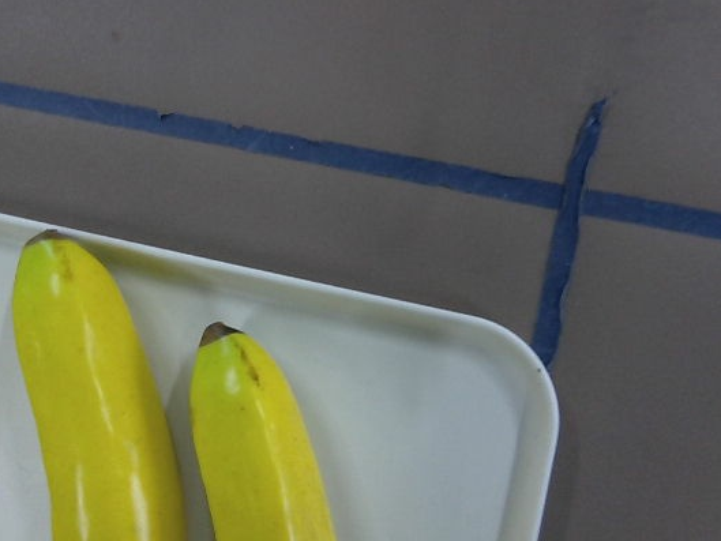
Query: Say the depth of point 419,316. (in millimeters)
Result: 229 mm
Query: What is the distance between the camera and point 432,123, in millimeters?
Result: 247 mm
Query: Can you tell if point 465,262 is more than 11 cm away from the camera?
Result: Yes
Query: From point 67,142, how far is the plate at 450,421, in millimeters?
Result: 190 mm
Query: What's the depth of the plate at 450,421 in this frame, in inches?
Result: 9.0 in
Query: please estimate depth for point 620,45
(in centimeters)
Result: 24.4 cm
